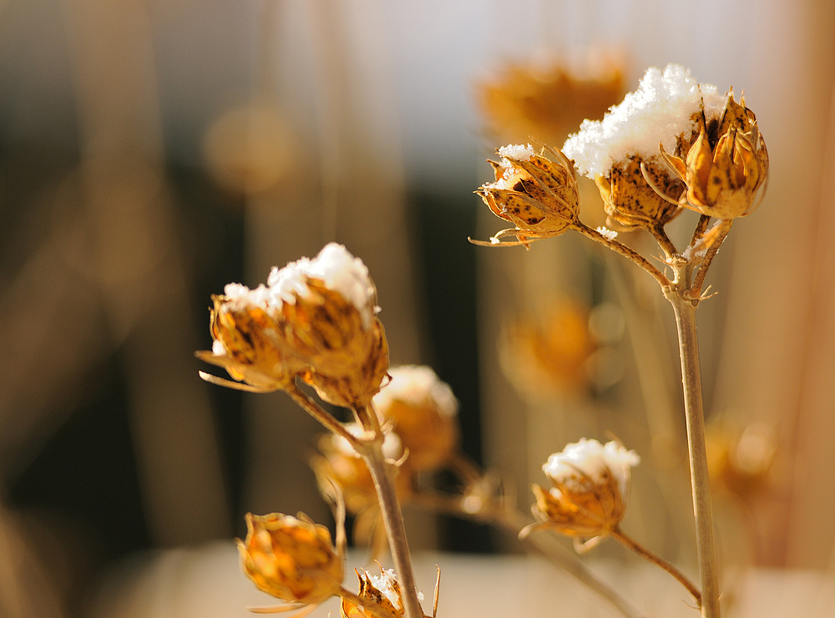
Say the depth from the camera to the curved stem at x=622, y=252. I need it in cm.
Approx. 14.8 centimeters
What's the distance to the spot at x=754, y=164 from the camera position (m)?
Approx. 0.146 meters
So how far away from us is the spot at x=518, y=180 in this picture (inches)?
Approx. 6.4 inches
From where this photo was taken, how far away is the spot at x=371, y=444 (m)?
Approx. 0.145 meters
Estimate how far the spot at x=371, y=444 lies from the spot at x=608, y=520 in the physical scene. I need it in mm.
Approx. 58 millimeters
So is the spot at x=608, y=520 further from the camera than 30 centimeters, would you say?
No
